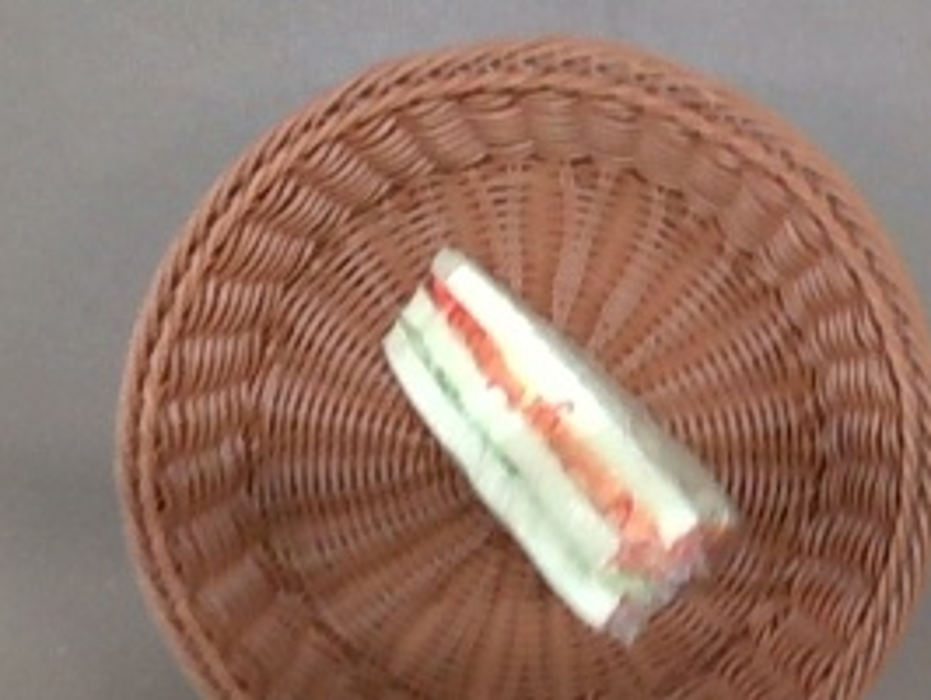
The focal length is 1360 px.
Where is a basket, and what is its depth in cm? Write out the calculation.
Location: (239, 614)
Endpoints: (195, 218), (876, 672)
Apparent span = sqrt((876 - 195)**2 + (672 - 218)**2) = 818 px
Physical span ~ 29.0 cm
Depth = focal length * physical span / apparent span = 1360 * 29.0 / 818 = 48.2 cm
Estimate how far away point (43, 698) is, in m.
0.56
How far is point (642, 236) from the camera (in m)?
0.50
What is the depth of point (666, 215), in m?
0.50
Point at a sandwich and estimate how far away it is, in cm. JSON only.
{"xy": [558, 442], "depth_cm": 43.4}
